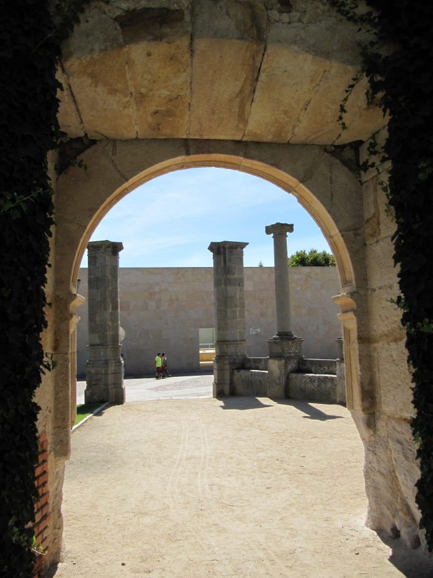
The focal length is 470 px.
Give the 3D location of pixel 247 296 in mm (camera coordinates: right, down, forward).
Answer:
(1298, 302, 19797)

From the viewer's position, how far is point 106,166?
11.7ft

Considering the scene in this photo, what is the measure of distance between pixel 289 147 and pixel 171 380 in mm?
13487

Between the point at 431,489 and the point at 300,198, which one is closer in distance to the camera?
the point at 431,489

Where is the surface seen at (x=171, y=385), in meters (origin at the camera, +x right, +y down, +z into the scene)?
(-1.41, 3.02, 14.86)

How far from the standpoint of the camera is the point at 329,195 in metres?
3.73

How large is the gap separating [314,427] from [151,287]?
12589mm

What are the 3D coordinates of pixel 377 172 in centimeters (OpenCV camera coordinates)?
(119, -86, 350)

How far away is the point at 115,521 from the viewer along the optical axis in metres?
3.96

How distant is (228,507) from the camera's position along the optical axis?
4.21 metres

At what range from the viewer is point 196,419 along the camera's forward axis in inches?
346

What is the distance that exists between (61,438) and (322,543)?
2.01 meters

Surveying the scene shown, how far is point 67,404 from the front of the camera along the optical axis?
3.27 m

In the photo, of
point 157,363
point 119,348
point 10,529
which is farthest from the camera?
point 157,363

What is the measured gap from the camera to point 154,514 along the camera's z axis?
408cm

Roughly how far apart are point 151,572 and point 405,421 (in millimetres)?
1948

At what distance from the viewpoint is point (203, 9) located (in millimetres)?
2896

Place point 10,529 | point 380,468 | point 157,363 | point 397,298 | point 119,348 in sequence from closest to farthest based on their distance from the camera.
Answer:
point 10,529 < point 397,298 < point 380,468 < point 119,348 < point 157,363

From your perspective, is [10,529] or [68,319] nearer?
[10,529]

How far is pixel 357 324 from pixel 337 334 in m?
17.0

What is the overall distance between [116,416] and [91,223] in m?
6.58

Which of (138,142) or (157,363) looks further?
(157,363)

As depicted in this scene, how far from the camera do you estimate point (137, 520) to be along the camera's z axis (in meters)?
3.96
